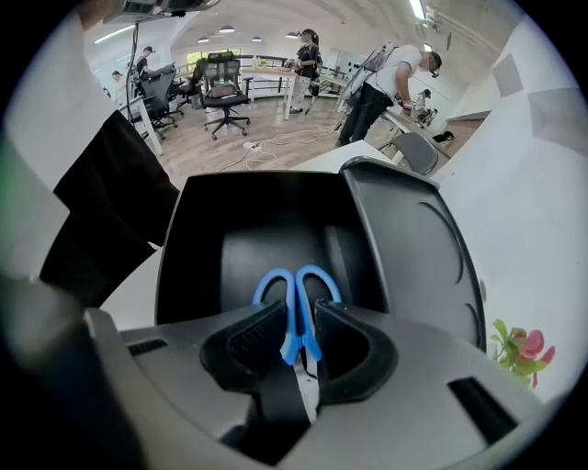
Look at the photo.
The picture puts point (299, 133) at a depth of 1.77m.
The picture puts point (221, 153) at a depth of 1.33m.
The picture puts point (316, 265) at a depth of 0.13m.
